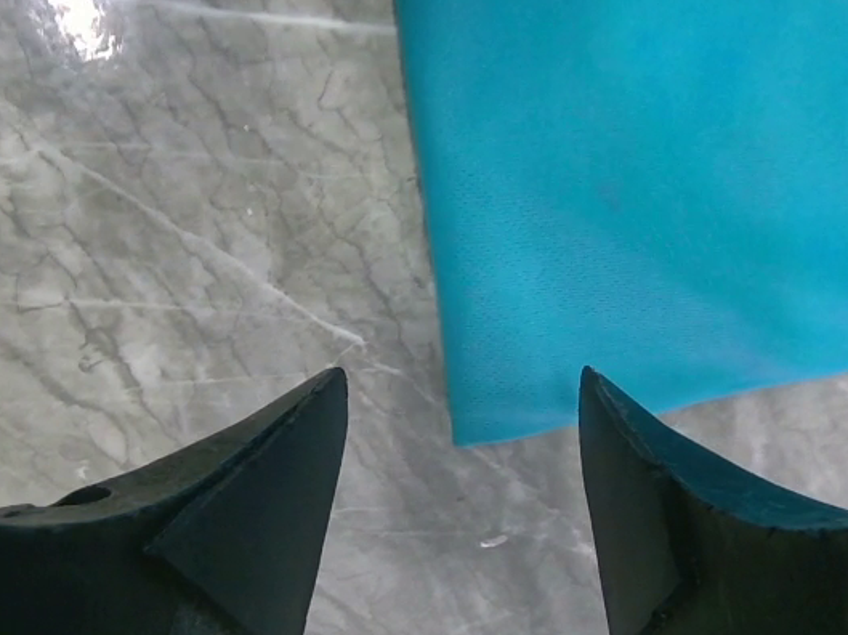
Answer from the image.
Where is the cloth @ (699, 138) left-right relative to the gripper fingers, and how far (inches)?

Right by 2.6 inches

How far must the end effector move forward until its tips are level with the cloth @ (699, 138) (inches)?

2.7 inches

